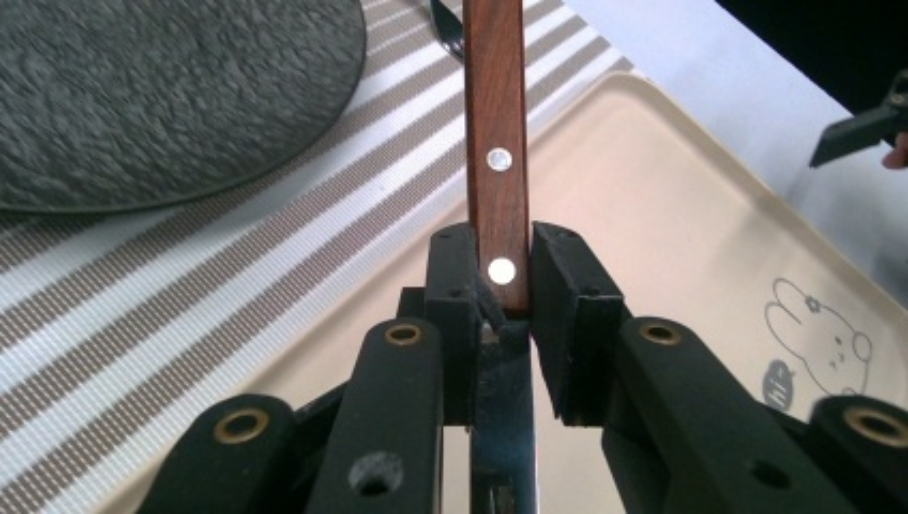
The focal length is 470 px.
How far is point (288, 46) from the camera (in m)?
0.212
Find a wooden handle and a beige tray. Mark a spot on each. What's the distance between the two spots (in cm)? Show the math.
Wooden handle: at (489, 67), depth ≈ 10.5 cm
Beige tray: at (720, 264), depth ≈ 26.4 cm
Offset across the image ≈ 15.1 cm
Depth offset = 26.4 - 10.5 = 15.9 cm
Straight-line distance = sqrt(offset across the image^2 + depth offset^2) = sqrt(15.1^2 + 15.9^2) = 21.9 cm
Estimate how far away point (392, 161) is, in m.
0.221
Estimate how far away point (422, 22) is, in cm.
27.0
